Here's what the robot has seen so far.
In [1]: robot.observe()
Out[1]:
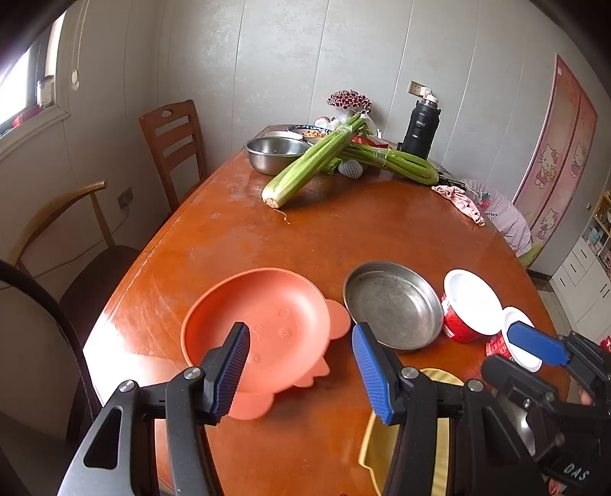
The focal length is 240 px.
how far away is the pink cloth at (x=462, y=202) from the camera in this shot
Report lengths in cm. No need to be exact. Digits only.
56
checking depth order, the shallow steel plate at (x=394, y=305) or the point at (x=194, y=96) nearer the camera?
shallow steel plate at (x=394, y=305)
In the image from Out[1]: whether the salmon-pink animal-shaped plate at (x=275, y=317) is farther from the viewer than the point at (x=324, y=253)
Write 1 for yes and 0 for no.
0
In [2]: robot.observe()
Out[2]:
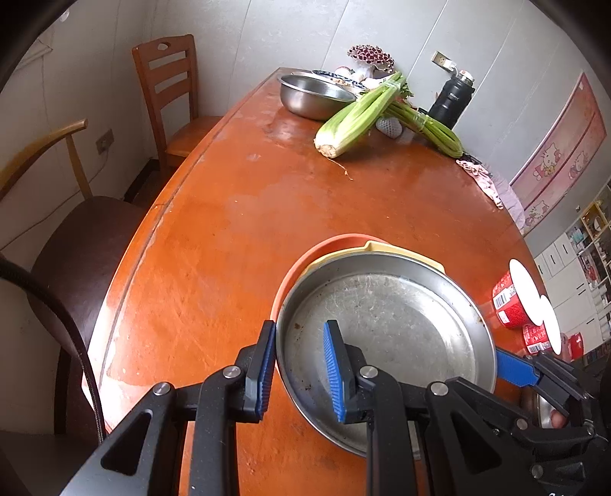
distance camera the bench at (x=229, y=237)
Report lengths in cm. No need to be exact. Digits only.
20
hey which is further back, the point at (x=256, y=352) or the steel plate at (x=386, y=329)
steel plate at (x=386, y=329)
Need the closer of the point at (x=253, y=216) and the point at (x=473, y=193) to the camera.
point at (x=253, y=216)
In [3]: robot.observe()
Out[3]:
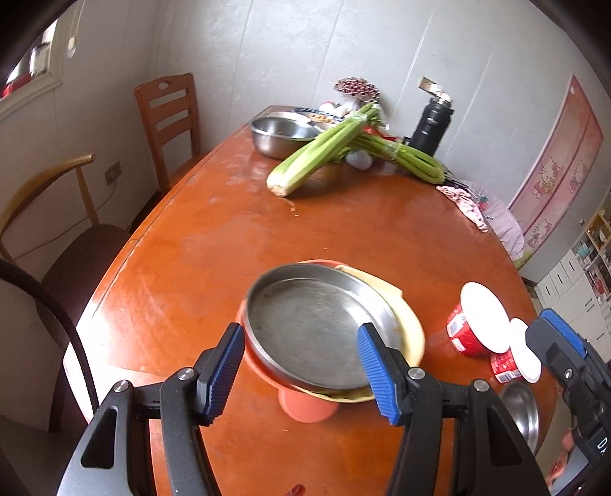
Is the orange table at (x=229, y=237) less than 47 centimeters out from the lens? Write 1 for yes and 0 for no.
1
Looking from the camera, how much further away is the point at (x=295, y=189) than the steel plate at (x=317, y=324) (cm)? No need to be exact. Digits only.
19
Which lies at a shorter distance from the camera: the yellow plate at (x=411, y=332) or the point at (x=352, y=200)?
yellow plate at (x=411, y=332)
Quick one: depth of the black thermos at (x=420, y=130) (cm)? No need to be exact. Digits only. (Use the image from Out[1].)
60
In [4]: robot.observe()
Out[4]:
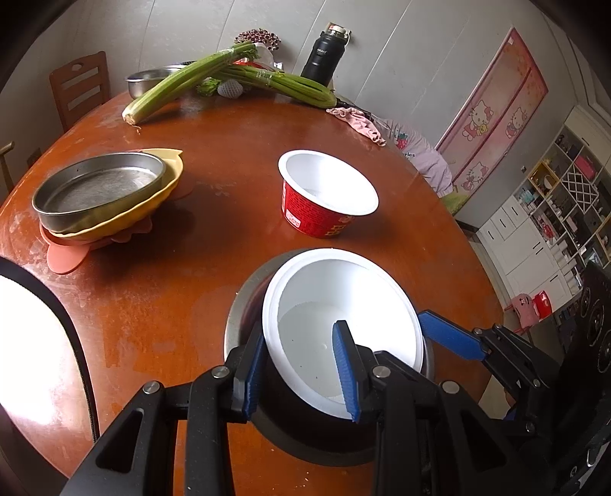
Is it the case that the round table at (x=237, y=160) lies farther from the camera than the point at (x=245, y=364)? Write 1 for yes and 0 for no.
1
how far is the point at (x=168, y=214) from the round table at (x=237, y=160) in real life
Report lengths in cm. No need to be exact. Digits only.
13
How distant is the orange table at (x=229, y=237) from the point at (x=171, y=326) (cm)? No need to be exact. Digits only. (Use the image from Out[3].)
14
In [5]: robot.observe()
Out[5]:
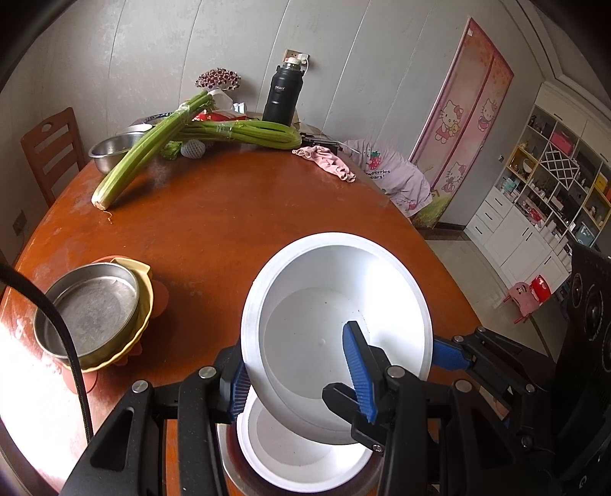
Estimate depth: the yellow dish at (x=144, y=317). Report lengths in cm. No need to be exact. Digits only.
17
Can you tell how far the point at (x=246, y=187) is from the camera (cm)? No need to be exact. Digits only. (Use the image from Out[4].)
25
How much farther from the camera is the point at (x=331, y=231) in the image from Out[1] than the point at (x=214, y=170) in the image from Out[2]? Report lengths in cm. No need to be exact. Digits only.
14
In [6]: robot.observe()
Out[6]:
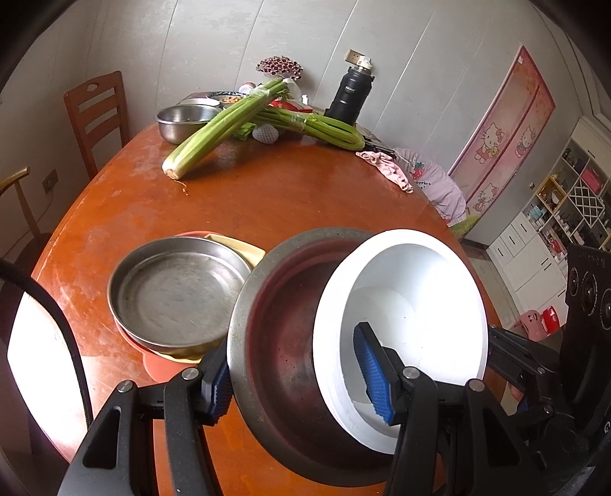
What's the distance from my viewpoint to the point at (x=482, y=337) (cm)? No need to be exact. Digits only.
10
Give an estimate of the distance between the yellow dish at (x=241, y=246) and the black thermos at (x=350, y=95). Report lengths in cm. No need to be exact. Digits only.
66
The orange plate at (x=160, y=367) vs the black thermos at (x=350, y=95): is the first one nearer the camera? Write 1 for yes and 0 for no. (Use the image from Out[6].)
1
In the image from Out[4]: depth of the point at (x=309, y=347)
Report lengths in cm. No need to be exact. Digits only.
15
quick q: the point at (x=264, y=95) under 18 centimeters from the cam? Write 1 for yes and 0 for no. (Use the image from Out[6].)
0
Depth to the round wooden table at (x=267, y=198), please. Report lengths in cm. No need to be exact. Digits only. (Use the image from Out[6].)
37
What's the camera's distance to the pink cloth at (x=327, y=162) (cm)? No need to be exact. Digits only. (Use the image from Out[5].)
59
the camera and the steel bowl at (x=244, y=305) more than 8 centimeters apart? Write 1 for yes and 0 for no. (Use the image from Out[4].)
1
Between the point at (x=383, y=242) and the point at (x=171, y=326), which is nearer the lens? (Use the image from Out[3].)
point at (x=171, y=326)
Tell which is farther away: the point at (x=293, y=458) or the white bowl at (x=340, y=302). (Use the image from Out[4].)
white bowl at (x=340, y=302)
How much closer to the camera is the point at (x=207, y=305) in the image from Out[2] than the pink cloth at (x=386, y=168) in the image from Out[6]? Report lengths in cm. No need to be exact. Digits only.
44
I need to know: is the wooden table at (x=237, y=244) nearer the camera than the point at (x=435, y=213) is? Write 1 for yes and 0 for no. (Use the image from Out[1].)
1
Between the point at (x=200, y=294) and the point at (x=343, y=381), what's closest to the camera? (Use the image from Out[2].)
point at (x=343, y=381)
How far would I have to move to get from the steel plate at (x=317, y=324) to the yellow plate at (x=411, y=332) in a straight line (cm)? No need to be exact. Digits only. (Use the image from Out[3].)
9
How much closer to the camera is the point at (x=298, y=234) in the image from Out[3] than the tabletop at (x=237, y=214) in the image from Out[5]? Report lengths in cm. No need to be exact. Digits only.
5
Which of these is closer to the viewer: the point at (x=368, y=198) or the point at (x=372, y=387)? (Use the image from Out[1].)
point at (x=372, y=387)
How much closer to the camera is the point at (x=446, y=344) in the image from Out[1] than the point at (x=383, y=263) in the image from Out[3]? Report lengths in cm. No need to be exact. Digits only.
7
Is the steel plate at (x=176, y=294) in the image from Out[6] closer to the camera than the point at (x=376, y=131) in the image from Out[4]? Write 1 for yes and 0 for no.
1
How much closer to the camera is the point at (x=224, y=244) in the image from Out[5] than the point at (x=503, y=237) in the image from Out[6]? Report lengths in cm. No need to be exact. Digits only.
187
